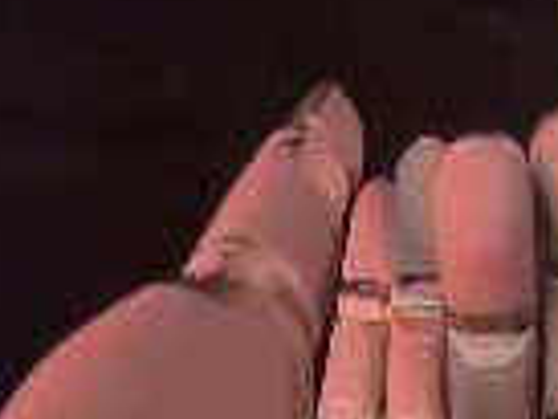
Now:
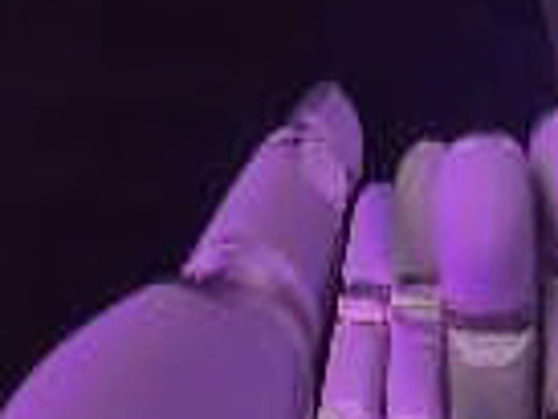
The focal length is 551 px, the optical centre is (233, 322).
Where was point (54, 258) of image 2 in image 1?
[64, 257]
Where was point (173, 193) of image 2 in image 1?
[183, 191]
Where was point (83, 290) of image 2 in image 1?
[93, 289]
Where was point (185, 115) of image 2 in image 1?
[195, 113]
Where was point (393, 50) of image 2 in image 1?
[404, 46]
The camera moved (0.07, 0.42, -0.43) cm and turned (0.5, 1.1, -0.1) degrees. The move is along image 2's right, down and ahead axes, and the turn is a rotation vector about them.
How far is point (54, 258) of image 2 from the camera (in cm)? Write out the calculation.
In image 1: (64, 257)
Lens distortion: too large to triangulate
Depth by eye ≈ 72.4 cm
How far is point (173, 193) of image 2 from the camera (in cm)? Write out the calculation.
In image 1: (183, 191)
Lens distortion: too large to triangulate
Depth by eye ≈ 71.1 cm
